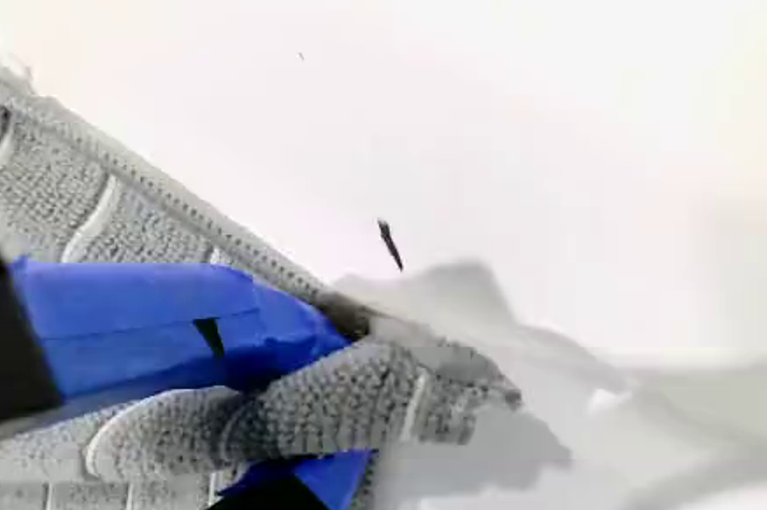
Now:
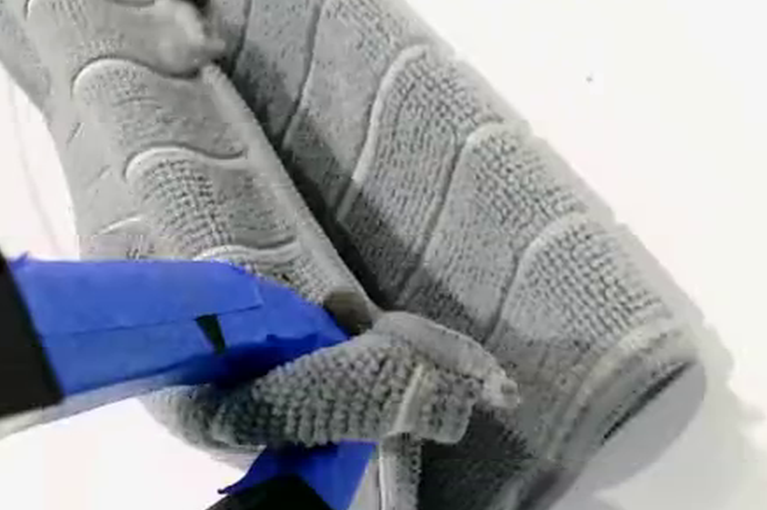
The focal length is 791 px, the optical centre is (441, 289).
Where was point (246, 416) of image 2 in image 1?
on the gripper
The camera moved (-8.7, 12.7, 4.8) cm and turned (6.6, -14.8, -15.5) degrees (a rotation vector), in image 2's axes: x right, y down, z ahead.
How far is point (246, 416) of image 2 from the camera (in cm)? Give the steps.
Same point in image 1: it moves with the camera, so can't triangulate
Estimated depth ≈ 10.8 cm
